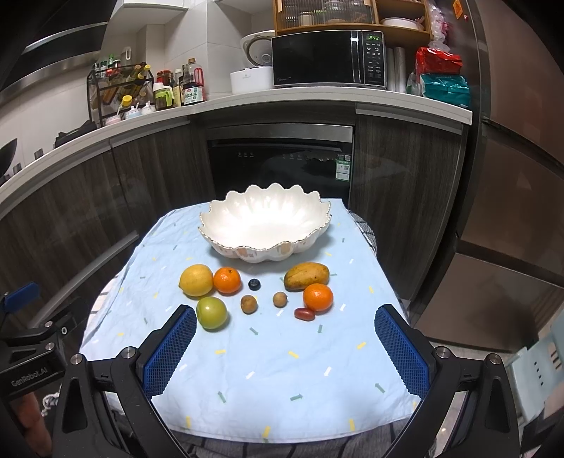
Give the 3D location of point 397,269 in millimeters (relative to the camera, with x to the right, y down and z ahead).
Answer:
(416, 98, 729)

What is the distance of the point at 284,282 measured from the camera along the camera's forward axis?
36.1 cm

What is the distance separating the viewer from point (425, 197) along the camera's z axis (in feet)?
1.793

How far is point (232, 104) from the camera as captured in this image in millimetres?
626

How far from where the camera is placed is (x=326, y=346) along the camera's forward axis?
268 mm

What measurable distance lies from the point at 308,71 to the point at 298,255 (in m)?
0.712

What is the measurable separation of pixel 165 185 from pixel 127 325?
60.9 centimetres

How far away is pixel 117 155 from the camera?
0.505m

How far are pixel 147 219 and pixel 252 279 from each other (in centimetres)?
58.2

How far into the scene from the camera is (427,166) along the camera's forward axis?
0.495 metres

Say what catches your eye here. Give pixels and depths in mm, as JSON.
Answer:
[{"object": "scalloped white ceramic bowl", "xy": [264, 226], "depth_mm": 526}, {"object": "pale blue cloth-covered bench", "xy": [282, 370], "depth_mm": 242}, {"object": "yellow lemon", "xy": [196, 280], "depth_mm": 330}]

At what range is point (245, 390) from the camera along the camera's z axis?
0.218 m

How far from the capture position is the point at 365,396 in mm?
201

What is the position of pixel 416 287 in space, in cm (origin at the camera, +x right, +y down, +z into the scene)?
(51.2, 17.3, 72.4)

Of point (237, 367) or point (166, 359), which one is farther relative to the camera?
point (237, 367)

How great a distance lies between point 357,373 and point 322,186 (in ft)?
1.923

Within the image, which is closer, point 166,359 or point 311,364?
point 166,359

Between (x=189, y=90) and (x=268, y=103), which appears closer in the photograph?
(x=268, y=103)
